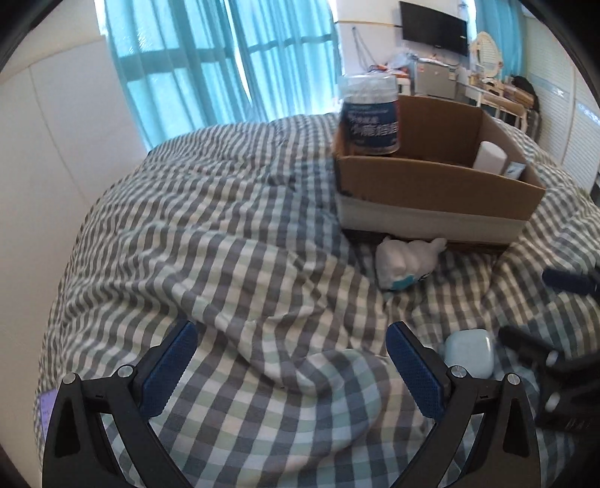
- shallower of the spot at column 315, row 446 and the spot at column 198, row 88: spot at column 315, row 446
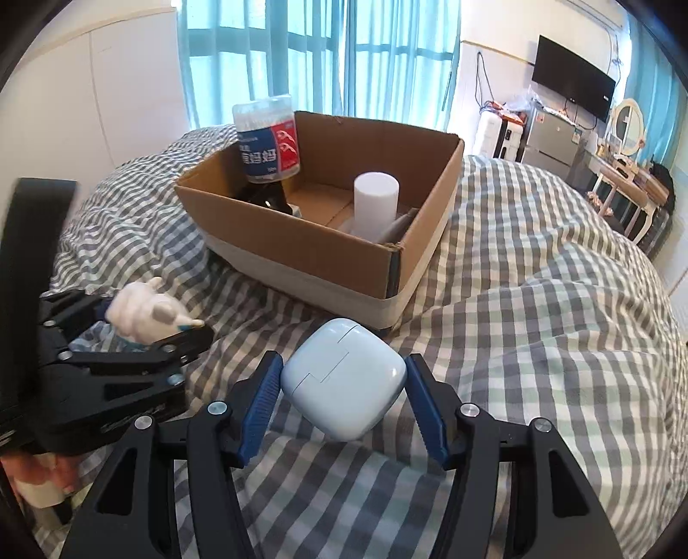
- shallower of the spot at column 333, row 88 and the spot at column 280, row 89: spot at column 280, row 89
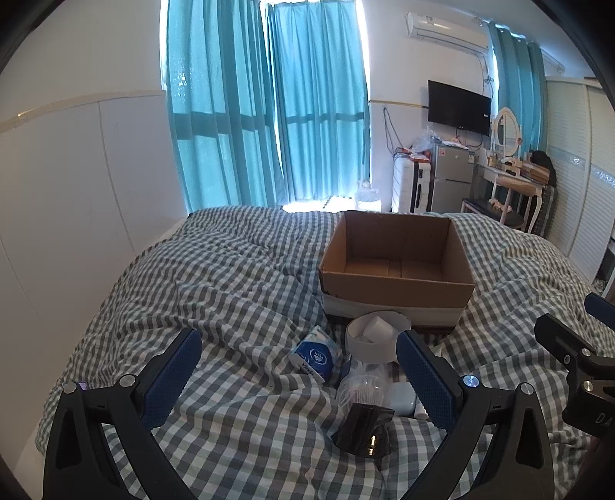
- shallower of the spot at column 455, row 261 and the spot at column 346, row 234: spot at column 455, row 261
